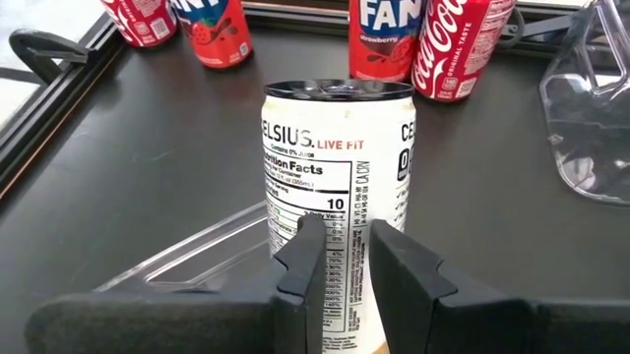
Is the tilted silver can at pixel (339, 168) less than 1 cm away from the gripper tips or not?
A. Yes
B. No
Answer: B.
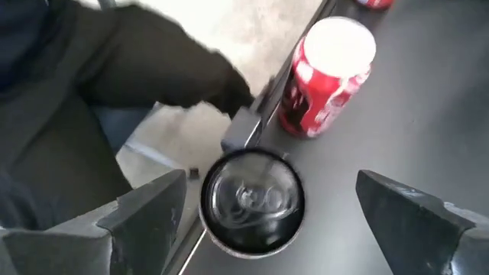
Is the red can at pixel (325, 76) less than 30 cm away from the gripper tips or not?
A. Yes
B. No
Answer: A.
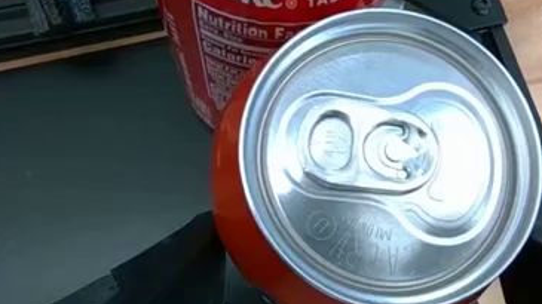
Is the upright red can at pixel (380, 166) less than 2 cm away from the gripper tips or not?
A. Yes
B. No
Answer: B.
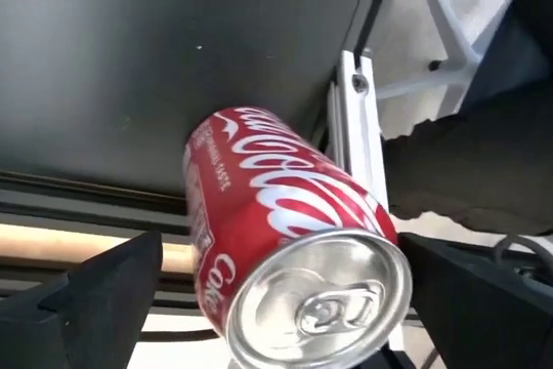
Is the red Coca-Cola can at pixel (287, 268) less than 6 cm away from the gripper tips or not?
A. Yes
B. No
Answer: A.
